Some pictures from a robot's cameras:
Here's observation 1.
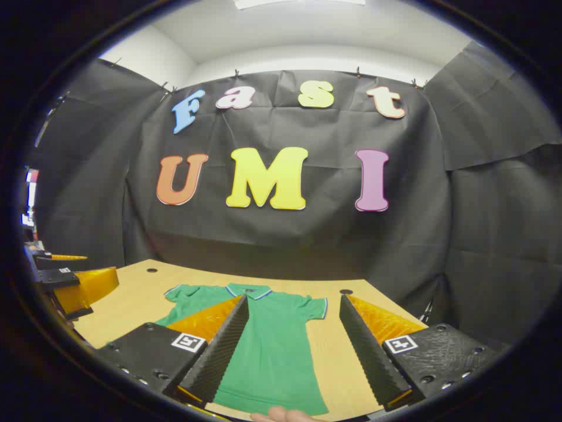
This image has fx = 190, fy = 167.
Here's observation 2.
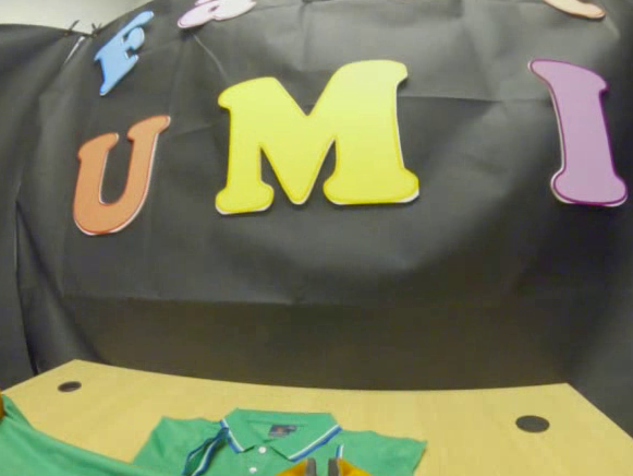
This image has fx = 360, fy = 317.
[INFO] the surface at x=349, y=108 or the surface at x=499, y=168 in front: The surface at x=499, y=168.
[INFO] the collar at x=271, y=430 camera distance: 410 mm.
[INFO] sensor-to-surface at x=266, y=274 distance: 576 mm.
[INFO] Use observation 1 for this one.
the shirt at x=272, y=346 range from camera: 336 mm.
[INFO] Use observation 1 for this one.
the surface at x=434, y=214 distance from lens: 634 mm.
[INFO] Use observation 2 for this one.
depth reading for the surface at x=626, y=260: 413 mm.
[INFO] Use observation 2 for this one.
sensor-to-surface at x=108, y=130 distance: 749 mm.
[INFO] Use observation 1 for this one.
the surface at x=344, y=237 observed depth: 755 mm.
